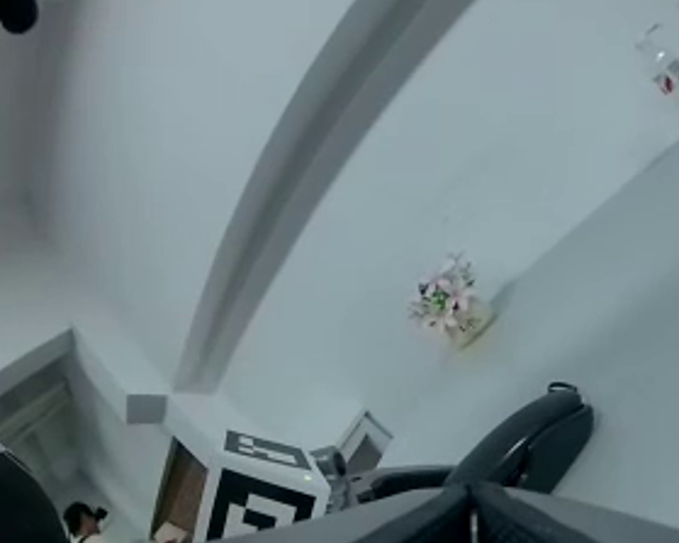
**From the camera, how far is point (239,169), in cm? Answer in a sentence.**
Point (239,169) is at a depth of 110.8 centimeters.

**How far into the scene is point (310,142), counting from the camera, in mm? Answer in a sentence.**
Point (310,142) has a depth from the camera of 1107 millimeters.

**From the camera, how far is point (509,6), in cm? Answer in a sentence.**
Looking through the camera, point (509,6) is about 70.2 centimeters away.

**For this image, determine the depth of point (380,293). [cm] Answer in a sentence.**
The range from the camera to point (380,293) is 116.5 centimeters.

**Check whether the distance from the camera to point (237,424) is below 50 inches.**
Nope.

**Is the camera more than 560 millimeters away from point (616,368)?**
Nope.

